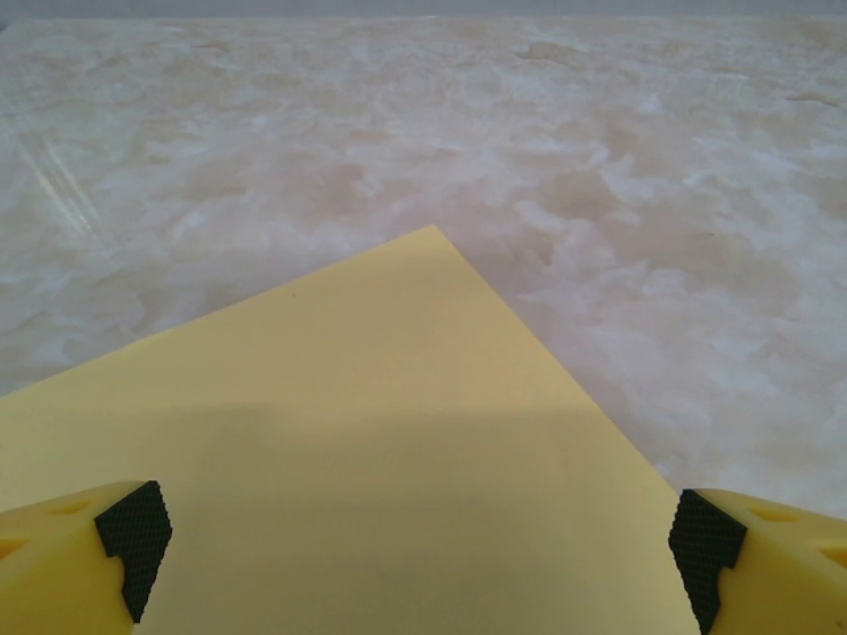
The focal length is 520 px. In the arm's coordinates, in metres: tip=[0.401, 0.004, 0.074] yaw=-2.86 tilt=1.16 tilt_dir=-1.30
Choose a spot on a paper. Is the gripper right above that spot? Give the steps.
Paper: pixel (377, 459)
Where the gripper would land: (410, 594)
Offset right in the picture ≈ -0.011 m
Offset up in the picture ≈ 0.038 m
Picture right, in the arm's axes = (cos(yaw), sin(yaw)) = (cos(-2.86), sin(-2.86)) = (-0.961, -0.278)
Picture up, in the arm's axes = (-sin(yaw), cos(yaw)) = (0.278, -0.961)
Move = offset right × picture right + offset up × picture up = -0.011 × (-0.961, -0.278) + 0.038 × (0.278, -0.961) = (0.021, -0.033) m
Target = tip + move = (0.401, 0.004) + (0.021, -0.033) = (0.422, -0.029) m
Distance to move = √(0.021² + (-0.033)²) = 0.039 m
Lined up (within 0.02 m)? 0.039 ≥ 0.02, so no
